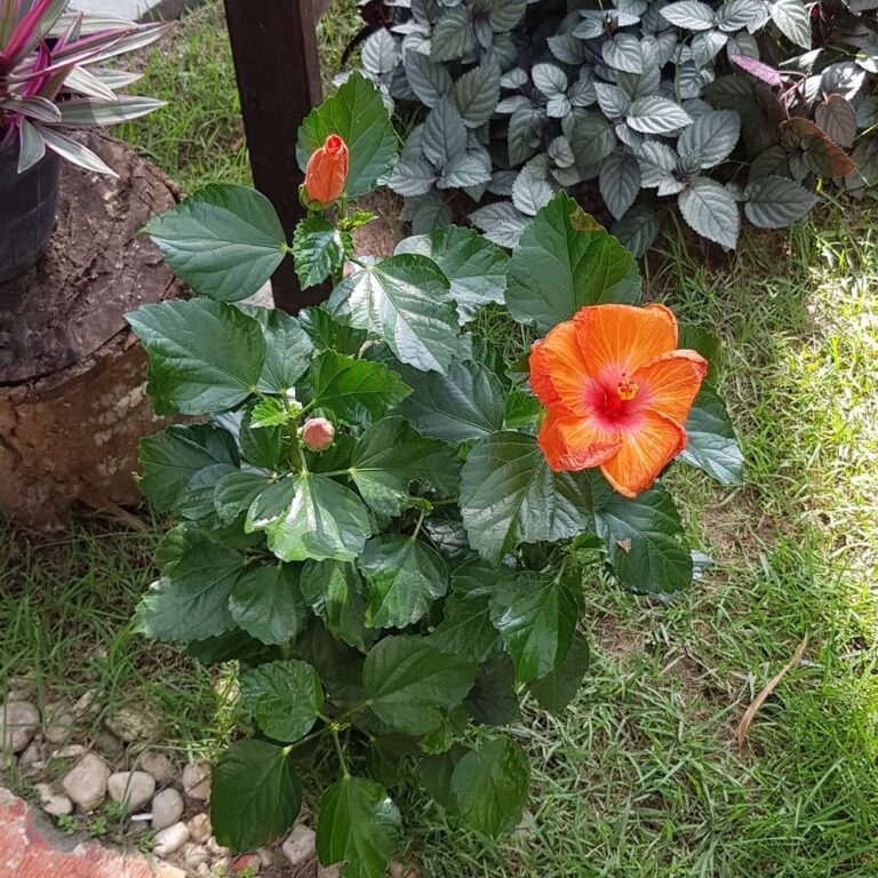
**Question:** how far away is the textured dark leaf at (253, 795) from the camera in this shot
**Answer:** 128.4 centimeters from the camera.

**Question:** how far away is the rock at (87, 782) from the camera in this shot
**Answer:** 150.4 centimeters from the camera.

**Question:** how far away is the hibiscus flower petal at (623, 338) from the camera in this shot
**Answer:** 102.3 centimeters from the camera.

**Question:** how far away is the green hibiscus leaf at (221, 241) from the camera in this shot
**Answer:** 111.6 centimeters from the camera.

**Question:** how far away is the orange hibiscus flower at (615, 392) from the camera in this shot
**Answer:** 102.3 centimeters from the camera.

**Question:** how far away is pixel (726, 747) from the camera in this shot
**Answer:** 161.5 centimeters from the camera.

